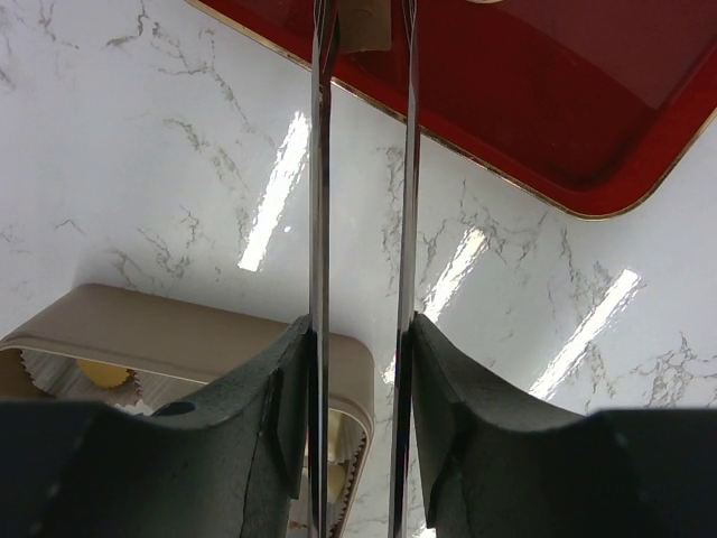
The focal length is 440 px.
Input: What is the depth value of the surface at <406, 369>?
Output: 5.1 in
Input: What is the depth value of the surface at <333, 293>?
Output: 9.6 in
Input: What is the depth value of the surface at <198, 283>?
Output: 9.6 in
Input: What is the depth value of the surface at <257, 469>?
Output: 2.7 in
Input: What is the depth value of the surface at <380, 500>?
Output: 12.2 in
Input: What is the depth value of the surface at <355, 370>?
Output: 9.1 in
